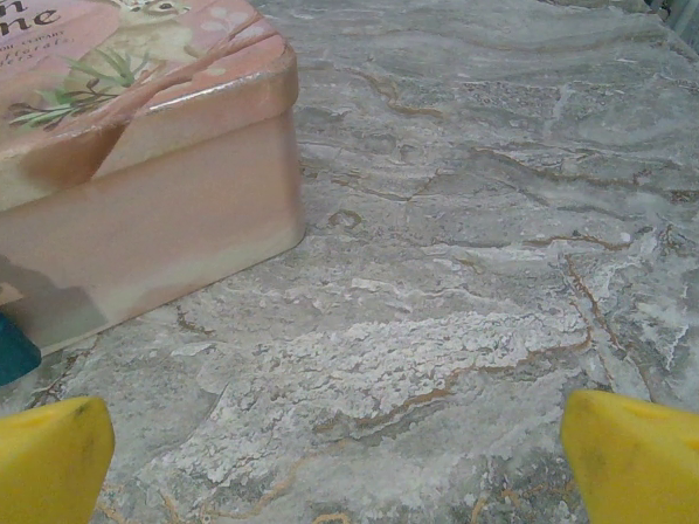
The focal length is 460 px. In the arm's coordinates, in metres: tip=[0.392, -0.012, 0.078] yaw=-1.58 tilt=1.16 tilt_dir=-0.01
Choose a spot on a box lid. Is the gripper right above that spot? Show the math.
Box lid: pixel (101, 68)
Spot straight below the gripper: (341, 491)
Gap right in the picture ≈ -0.068 m
Gap up in the picture ≈ 0.094 m
Picture right, in the arm's axes = (cos(yaw), sin(yaw)) = (cos(-1.58), sin(-1.58)) = (-0.009, -1.000)
Picture up, in the arm's axes = (-sin(yaw), cos(yaw)) = (1.000, -0.009)
Move = gap right · picture right + gap up · picture up = -0.068 · (-0.009, -1.000) + 0.094 · (1.000, -0.009) = (0.095, 0.067) m
Goal = tip + move = (0.392, -0.012) + (0.095, 0.067) = (0.487, 0.055) m
Distance to move = √(0.095² + 0.067²) = 0.116 m
Lined up (within 0.02 m)? 0.116 ≥ 0.02, so no
